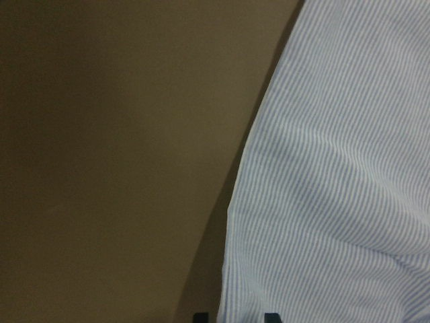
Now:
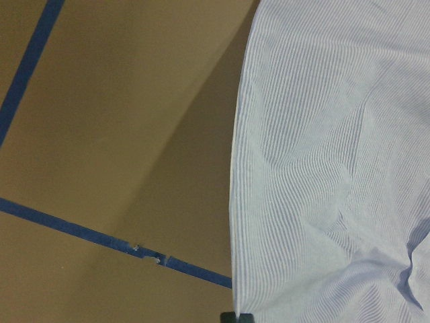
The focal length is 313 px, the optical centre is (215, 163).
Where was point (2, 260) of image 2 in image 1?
out of view
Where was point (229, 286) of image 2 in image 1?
out of view
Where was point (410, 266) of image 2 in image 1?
out of view
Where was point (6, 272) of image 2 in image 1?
out of view
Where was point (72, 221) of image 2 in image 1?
out of view
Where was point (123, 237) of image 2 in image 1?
out of view
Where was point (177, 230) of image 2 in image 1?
out of view
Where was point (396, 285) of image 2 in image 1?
out of view
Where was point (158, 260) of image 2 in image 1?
out of view
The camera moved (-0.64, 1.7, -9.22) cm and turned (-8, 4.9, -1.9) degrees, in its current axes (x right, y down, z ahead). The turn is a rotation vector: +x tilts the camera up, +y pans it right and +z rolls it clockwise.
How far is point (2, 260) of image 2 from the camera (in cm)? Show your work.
Same point in image 1: out of view, so can't triangulate
Depth ≈ 24.5 cm
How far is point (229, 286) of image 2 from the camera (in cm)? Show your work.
Same point in image 1: out of view, so can't triangulate
Depth ≈ 29.6 cm
